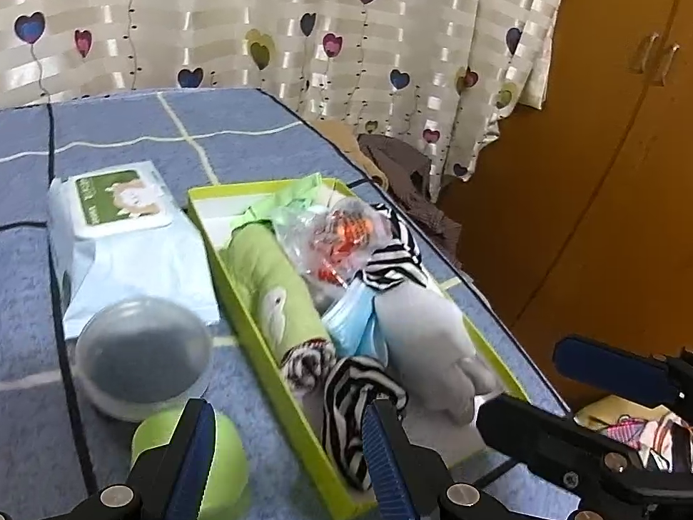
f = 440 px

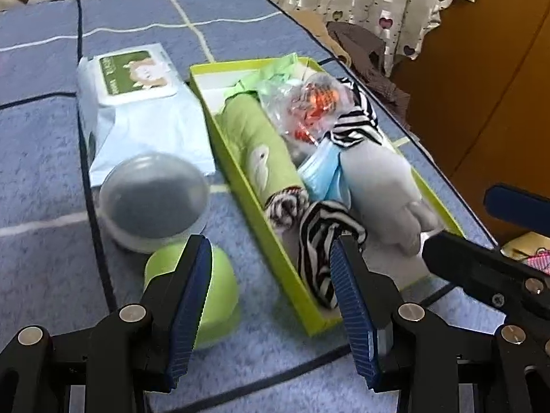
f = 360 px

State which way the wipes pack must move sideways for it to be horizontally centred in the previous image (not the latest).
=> right
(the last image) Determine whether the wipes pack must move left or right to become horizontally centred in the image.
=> right
